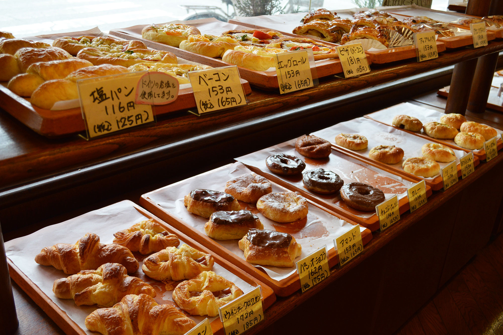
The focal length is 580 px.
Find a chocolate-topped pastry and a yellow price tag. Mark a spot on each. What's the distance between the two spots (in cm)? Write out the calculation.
Chocolate-topped pastry: at (270, 247), depth ≈ 90.3 cm
Yellow price tag: at (112, 103), depth ≈ 68.8 cm
Gap across the image ≈ 27.8 cm
Depth gap = 90.3 − 68.8 = 21.5 cm
Total distance = √(gap across the image² + depth gap²) = √(27.8² + 21.5²) = 35.1 cm
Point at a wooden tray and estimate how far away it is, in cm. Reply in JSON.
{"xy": [224, 252], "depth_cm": 93.1}
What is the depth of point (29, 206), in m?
1.031
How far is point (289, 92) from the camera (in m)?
0.890
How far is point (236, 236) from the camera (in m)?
0.961
